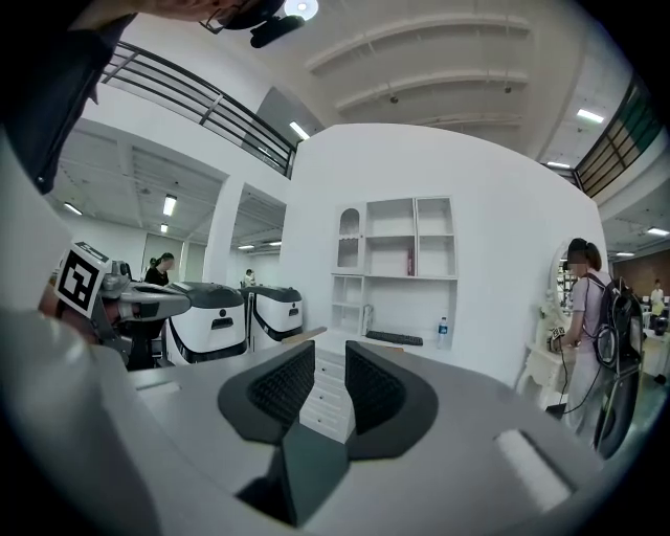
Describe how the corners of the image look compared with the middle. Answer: The corners are dark and black, while the middle is brightly lit.
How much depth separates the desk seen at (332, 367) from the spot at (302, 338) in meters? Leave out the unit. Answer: 0.37
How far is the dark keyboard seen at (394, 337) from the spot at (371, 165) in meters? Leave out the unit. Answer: 1.81
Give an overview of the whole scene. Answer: This is a wide fisheye view of a bright indoor space with white walls, railings on an upper level and ceiling lights. Dark gripper jaws are in the foreground, with built-in white shelving on the wall ahead. Rounded white and dark machines stand on the left, and several people are around the room.
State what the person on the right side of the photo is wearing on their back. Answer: The person on the right has a backpack on their back.
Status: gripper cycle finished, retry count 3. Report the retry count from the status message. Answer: The retry count is 3.
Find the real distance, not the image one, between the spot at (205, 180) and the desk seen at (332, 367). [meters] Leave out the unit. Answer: 2.97
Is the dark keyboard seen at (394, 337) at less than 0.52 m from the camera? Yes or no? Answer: No
